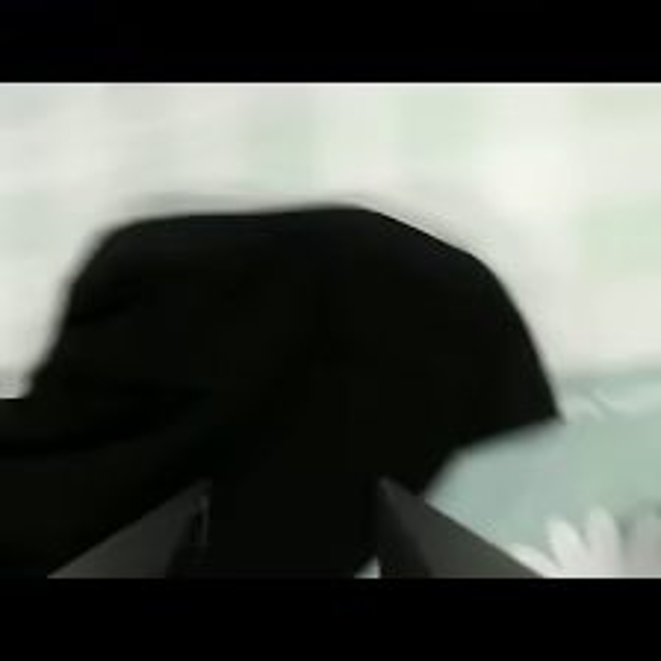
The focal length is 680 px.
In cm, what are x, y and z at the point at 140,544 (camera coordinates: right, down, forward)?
(-3.1, 3.8, 14.5)

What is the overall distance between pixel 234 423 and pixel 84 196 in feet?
0.561

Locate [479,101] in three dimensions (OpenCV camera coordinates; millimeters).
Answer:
(94, -130, 333)

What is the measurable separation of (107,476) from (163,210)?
15.5cm

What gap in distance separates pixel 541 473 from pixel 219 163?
0.238 metres

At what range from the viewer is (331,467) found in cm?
35.7

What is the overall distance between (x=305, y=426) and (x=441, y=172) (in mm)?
147

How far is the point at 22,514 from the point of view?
0.392m

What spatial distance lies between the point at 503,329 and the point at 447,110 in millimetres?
113

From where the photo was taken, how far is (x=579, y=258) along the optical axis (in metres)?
0.322

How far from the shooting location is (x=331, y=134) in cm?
35.7

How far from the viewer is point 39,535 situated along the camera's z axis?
39.1 cm

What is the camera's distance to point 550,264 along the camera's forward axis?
326 mm

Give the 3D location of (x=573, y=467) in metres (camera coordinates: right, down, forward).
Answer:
(0.140, 0.049, 0.330)

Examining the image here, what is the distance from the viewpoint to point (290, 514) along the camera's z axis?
0.364 metres

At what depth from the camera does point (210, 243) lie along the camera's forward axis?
1.189ft

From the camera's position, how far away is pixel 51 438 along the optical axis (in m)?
0.384

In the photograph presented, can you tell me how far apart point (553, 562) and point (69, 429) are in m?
0.267
